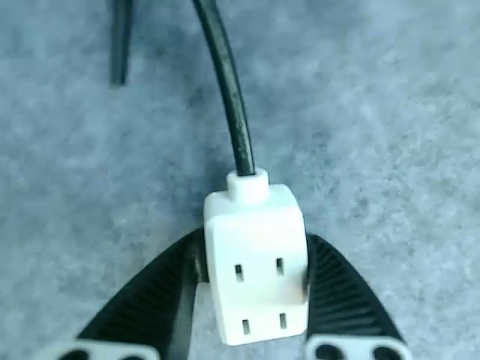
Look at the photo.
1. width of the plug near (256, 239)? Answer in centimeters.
3.1
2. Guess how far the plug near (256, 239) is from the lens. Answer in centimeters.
10.0
